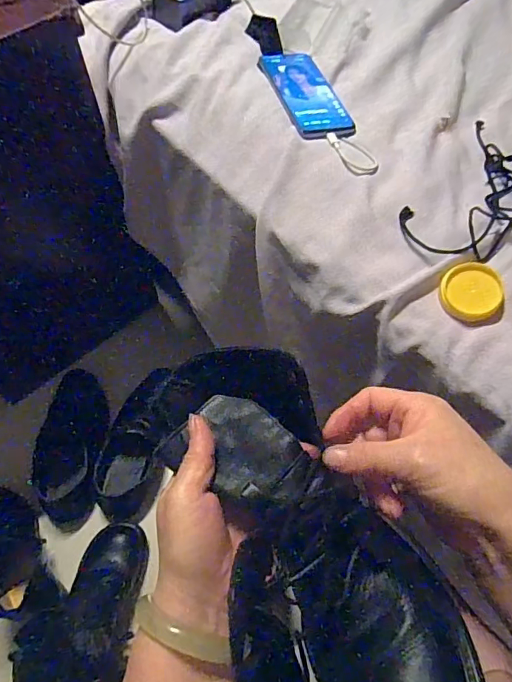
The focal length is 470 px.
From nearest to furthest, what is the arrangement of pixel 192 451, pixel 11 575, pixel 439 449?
pixel 439 449 < pixel 192 451 < pixel 11 575

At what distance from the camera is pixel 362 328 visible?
0.494 m

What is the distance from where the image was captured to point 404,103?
57.6cm

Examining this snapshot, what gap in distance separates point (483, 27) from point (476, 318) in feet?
1.660

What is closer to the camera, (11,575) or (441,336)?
(441,336)

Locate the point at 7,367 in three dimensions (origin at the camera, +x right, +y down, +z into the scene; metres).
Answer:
(-0.430, 0.047, 0.805)

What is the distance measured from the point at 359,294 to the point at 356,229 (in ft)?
0.241

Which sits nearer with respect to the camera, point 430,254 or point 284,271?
point 430,254

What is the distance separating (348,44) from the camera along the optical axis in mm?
637

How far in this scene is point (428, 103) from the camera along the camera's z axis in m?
0.575

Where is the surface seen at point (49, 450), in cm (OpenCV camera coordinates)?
(-34.4, 18.3, 77.8)

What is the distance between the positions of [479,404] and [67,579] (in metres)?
0.655

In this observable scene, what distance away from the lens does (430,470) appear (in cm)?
25.2

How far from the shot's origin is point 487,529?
24.4 centimetres

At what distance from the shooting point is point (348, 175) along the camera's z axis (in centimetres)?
51.2

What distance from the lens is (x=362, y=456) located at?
277 mm

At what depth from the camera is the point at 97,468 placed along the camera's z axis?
79.7cm

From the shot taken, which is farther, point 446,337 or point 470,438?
point 446,337

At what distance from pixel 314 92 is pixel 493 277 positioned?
0.323 metres

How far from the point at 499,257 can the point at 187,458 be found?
1.182 feet

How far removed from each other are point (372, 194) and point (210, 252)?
0.247m

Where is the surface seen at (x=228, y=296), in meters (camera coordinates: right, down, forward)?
(-0.040, -0.064, 0.664)

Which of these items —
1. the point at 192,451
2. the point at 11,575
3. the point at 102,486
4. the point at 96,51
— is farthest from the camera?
the point at 102,486
